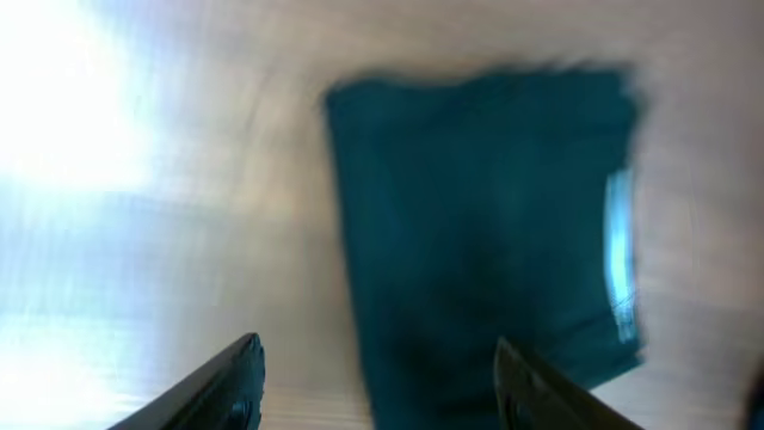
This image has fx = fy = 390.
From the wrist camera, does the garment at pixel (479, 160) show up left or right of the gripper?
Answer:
Right.
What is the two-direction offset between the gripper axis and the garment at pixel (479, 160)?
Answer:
0.078 m to the right and 0.025 m down.
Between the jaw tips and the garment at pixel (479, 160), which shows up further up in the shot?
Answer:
The garment at pixel (479, 160).
